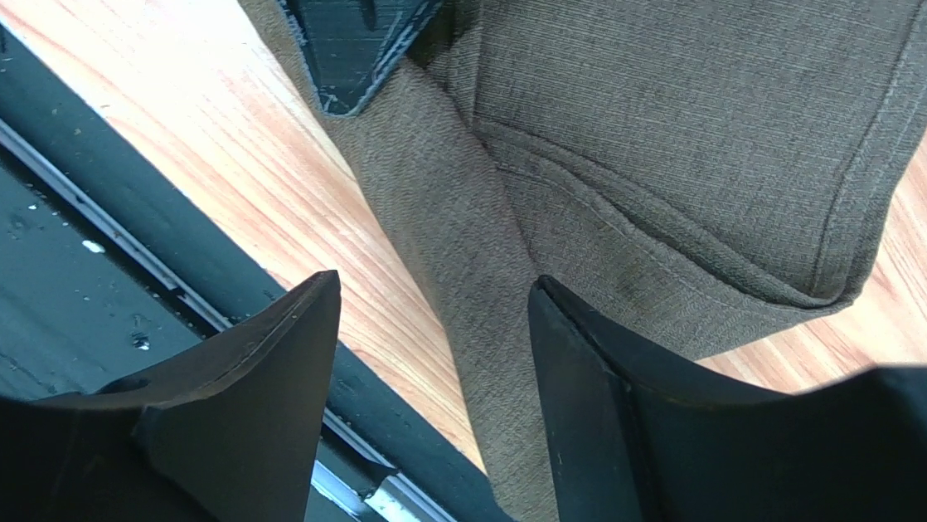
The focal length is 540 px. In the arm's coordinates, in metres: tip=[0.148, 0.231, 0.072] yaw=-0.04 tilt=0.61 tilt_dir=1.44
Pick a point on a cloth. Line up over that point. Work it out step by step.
Cloth: pixel (637, 134)
Going straight down, the gripper lands at: (426, 247)
Error right in the picture ≈ 0.080 m
Error up in the picture ≈ 0.034 m
Picture right, in the arm's axes = (cos(yaw), sin(yaw)) = (cos(-0.04), sin(-0.04)) = (0.999, -0.040)
Picture up, in the arm's axes = (-sin(yaw), cos(yaw)) = (0.040, 0.999)
Move = error right · picture right + error up · picture up = 0.080 · (0.999, -0.040) + 0.034 · (0.040, 0.999) = (0.081, 0.031) m
New position = tip + move = (0.148, 0.231) + (0.081, 0.031) = (0.229, 0.262) m
Distance to move = √(0.081² + 0.031²) = 0.087 m
Lined up before moving (within 0.02 m)? 0.087 ≥ 0.02, so no
